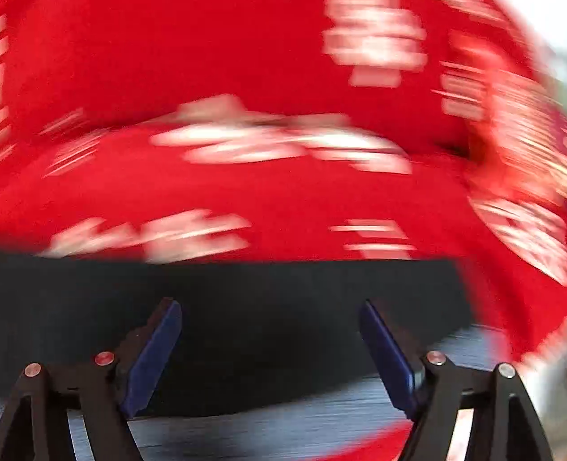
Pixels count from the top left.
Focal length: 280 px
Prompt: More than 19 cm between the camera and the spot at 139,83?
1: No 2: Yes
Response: 2

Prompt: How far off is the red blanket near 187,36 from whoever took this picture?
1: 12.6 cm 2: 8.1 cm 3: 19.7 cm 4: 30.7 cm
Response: 4

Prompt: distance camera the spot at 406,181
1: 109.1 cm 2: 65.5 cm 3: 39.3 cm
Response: 3

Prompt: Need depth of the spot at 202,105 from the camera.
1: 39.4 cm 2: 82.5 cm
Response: 1

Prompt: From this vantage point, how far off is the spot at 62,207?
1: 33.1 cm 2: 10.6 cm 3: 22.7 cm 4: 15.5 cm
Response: 3

